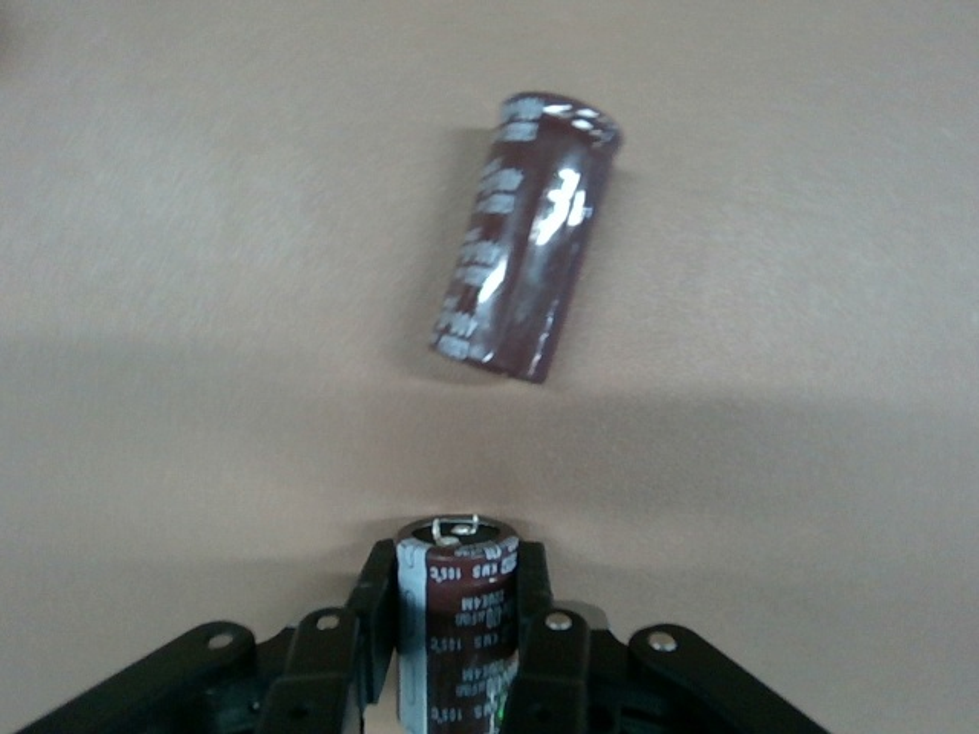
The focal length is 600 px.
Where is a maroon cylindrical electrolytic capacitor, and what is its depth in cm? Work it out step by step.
Position in the image: (545, 172)
Edges: (484, 367), (569, 99)
Size in the image = sqrt((569 - 484)^2 + (367 - 99)^2) = 281 px
Actual size ≈ 6.0 cm
Depth = focal length * actual size / size in the image = 600 * 6.0 / 281 = 12.8 cm
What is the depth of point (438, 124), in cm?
15.2
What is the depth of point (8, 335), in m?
0.147
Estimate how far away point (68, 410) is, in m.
0.150
